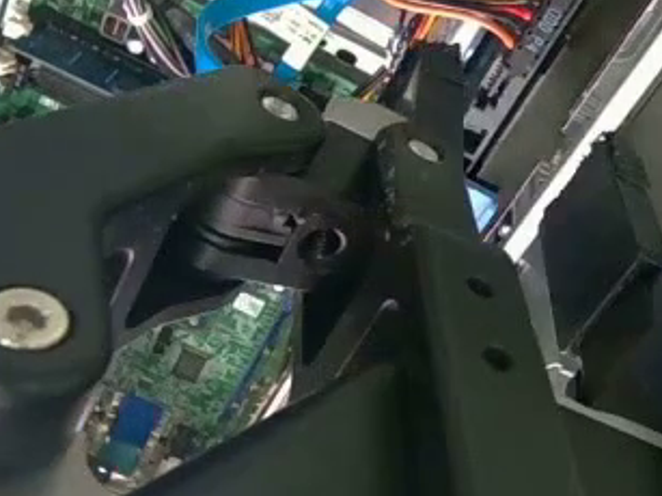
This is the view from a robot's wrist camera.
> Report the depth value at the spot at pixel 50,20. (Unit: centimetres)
About 35.3 cm from the camera.
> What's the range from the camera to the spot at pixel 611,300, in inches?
Looks like 5.0 in.
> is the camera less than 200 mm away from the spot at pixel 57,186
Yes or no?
yes
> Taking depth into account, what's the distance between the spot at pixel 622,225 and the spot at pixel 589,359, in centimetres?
Just about 2.3 cm.
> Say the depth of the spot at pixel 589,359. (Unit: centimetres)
Roughly 12.3 cm.
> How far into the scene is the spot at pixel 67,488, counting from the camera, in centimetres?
That's 7.1 cm.
